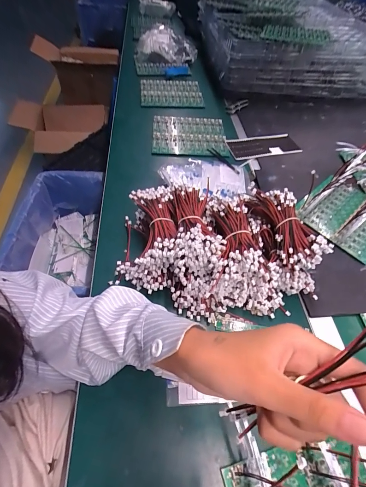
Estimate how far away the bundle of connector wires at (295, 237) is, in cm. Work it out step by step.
Edges: (270, 190), (316, 299)
True size ≈ 20.8 cm
Size in the image = √((316 - 270)² + (299 - 190)²) = 118 px
Focal length ≈ 260 px
Depth = focal length × true size / size in the image = 260 × 20.8 / 118 = 45.8 cm
